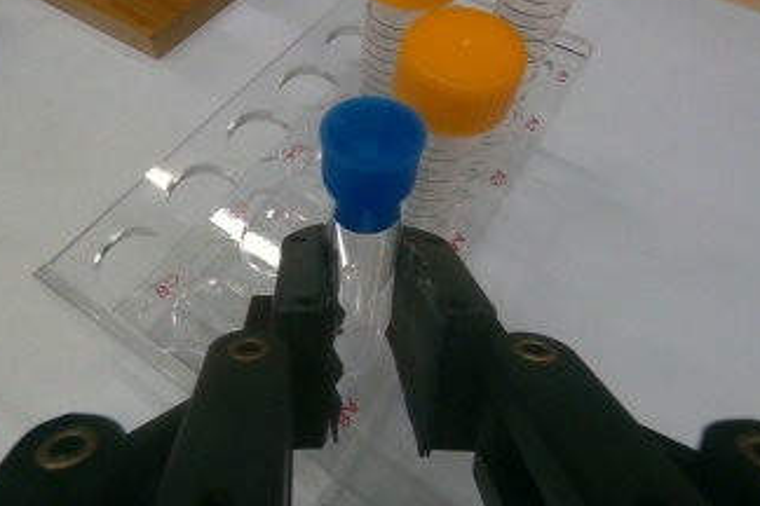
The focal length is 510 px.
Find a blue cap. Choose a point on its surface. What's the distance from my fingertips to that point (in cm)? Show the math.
Where the fingertips would meet: pixel (351, 282), depth ≈ 11.2 cm
Blue cap: pixel (371, 132), depth ≈ 6.4 cm
Ahead = object depth - fingertip depth = 6.4 - 11.2 = -4.8 cm
Right of the fingertips ≈ -0.1 cm
Down from the fingertips ≈ -2.2 cm
Total distance = √(ahead² + right² + down²) = √((-4.8)² + (-0.1)² + (-2.2)²) = 5.3 cm
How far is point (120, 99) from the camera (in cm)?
24.3
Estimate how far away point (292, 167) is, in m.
0.14
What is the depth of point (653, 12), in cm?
28.4
